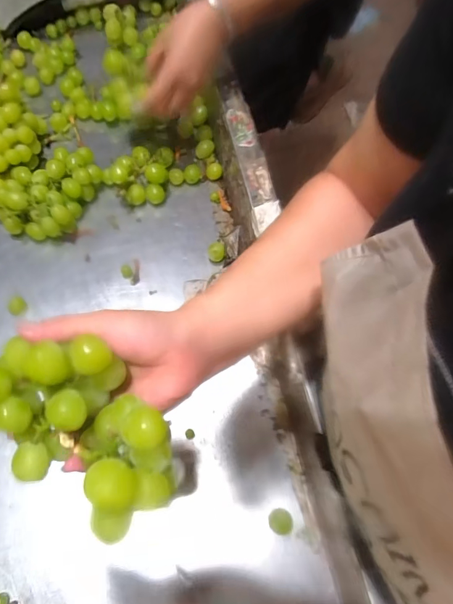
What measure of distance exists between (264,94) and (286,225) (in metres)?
0.615

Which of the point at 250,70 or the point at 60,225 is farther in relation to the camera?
the point at 250,70

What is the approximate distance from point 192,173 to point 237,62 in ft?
0.861

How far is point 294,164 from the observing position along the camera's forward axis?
5.369ft

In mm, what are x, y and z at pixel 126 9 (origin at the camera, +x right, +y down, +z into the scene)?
(-179, -491, 698)

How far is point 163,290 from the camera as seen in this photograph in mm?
527

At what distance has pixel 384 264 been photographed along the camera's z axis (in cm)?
20.1

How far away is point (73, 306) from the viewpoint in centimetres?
51.2

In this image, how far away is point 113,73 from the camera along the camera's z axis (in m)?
0.533

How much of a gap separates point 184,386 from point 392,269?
138 mm

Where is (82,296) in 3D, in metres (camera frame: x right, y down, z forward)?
(-0.200, -0.006, 0.520)

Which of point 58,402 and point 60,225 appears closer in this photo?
point 58,402

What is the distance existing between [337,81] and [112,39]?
28.07 inches

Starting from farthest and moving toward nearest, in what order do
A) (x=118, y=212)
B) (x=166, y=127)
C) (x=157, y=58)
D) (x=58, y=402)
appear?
(x=166, y=127) → (x=118, y=212) → (x=157, y=58) → (x=58, y=402)

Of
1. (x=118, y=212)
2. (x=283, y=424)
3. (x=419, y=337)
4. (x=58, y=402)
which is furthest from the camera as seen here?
(x=118, y=212)

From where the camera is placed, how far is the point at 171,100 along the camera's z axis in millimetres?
509

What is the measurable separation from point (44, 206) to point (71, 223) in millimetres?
43

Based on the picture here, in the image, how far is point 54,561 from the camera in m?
0.372

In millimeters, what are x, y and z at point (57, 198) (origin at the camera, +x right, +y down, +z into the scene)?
(-228, -136, 511)

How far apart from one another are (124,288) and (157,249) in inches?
2.73

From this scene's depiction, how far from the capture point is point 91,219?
56.7 centimetres

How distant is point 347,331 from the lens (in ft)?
0.706

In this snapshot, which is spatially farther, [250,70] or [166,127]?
[250,70]
